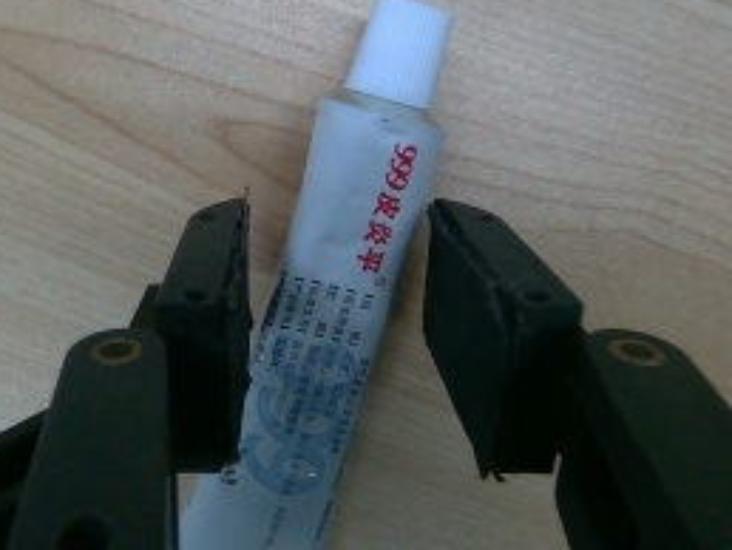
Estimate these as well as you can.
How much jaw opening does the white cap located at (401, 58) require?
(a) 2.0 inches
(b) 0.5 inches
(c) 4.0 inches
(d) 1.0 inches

(b)

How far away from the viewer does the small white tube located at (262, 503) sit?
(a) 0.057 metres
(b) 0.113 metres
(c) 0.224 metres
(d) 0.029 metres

(b)

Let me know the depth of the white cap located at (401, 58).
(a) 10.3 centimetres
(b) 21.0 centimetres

(a)

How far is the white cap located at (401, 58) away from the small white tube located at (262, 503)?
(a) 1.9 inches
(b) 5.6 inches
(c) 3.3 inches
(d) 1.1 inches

(c)

